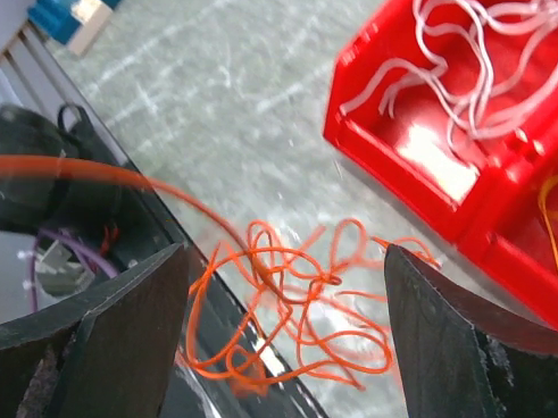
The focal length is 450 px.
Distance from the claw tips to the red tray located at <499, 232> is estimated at 0.16 metres.
